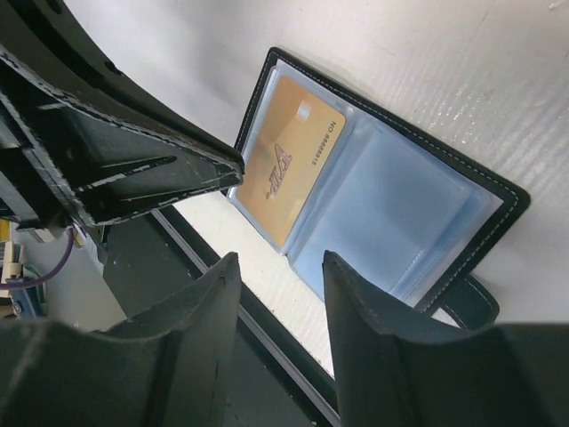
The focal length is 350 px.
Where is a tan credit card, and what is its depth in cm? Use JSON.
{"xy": [300, 128], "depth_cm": 18.8}
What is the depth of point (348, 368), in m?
0.09
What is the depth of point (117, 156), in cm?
16.4
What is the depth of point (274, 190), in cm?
20.7
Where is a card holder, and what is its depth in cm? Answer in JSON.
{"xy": [347, 180], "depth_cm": 17.4}
